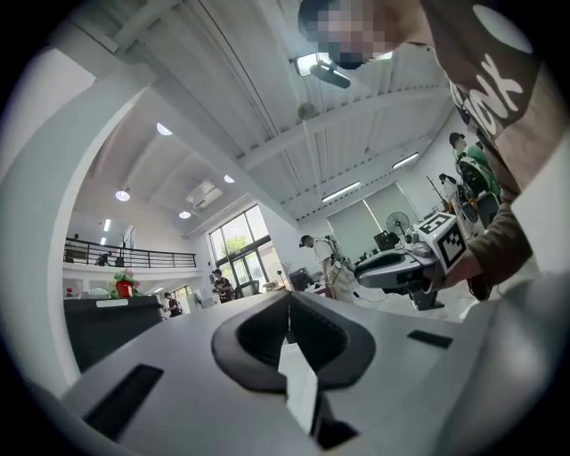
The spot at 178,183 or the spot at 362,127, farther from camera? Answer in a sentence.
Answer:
In terms of distance to the camera, between the spot at 178,183 and the spot at 362,127 the larger belongs to the spot at 178,183.
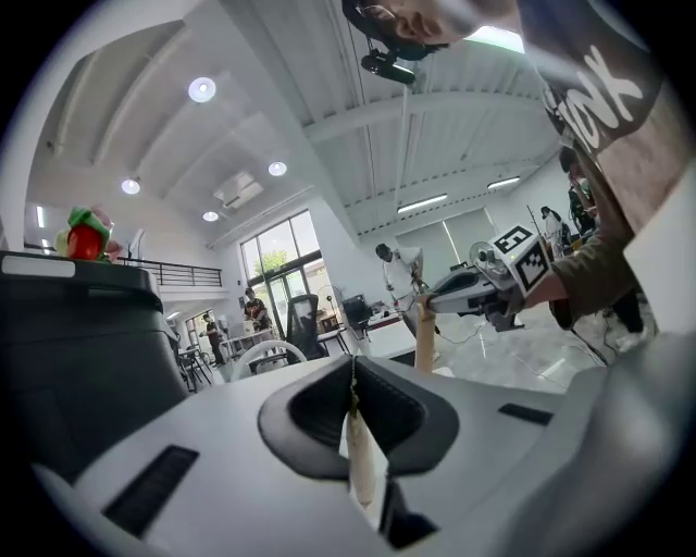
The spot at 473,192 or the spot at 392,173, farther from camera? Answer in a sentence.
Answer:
In terms of distance to the camera, between the spot at 473,192 and the spot at 392,173 the larger belongs to the spot at 473,192.
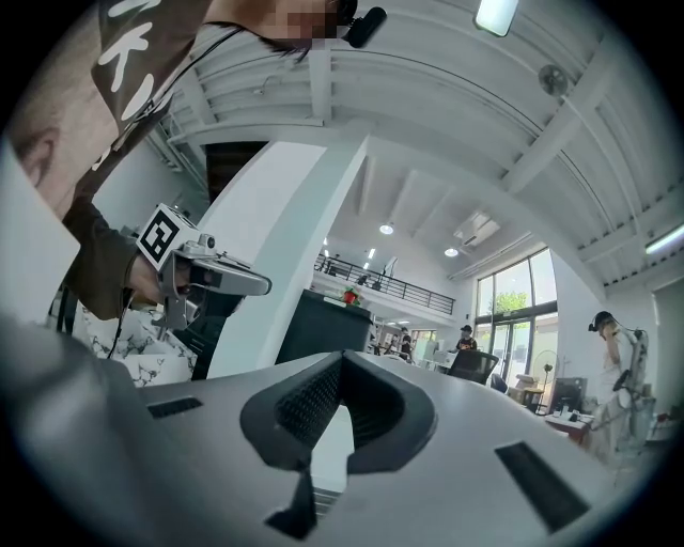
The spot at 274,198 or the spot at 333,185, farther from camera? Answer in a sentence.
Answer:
In terms of distance to the camera, between the spot at 274,198 and the spot at 333,185 the larger belongs to the spot at 274,198.
